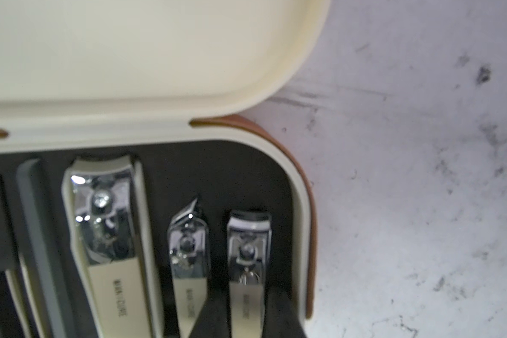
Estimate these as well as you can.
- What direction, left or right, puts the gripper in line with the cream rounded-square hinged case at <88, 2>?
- left
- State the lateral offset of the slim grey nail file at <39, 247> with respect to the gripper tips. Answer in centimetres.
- left by 5.5 cm
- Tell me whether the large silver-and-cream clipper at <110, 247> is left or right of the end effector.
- left
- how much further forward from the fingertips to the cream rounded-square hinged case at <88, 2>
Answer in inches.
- 0.3 in
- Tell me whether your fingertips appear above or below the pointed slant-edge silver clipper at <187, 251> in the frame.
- below
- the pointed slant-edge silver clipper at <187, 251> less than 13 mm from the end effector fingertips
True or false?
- false
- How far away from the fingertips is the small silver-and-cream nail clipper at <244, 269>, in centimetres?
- 1.8 cm
